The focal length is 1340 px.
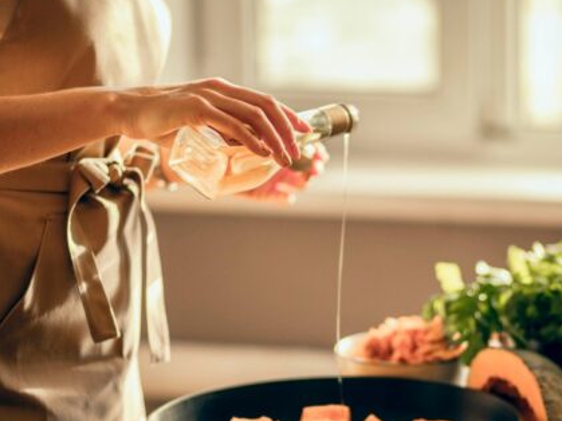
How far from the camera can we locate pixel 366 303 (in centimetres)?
280

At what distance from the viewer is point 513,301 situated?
1605 mm

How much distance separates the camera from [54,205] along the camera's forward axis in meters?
1.63

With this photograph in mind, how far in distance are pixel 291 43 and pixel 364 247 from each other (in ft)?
2.00

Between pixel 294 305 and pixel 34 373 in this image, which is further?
pixel 294 305

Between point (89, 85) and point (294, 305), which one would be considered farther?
point (294, 305)

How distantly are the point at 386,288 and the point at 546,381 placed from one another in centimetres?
133

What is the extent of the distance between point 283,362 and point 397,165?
0.52 metres

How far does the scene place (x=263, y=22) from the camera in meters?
3.15

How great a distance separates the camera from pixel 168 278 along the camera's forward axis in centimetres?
296

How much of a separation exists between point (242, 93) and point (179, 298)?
1.67 m

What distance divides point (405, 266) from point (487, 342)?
1123mm

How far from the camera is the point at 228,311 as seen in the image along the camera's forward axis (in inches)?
115

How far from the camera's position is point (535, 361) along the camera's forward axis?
58.0 inches

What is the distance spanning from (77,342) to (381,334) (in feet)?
1.24

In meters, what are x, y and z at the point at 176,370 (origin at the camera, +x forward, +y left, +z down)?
(2.88, 0.22, 0.34)

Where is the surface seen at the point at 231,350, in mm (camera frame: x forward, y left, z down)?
(2890, 107, 302)

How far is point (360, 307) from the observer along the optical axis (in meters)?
2.81

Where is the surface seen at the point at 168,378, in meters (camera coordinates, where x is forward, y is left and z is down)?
(2.88, 0.24, 0.36)

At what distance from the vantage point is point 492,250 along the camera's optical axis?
2698 mm

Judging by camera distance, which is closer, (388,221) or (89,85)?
(89,85)
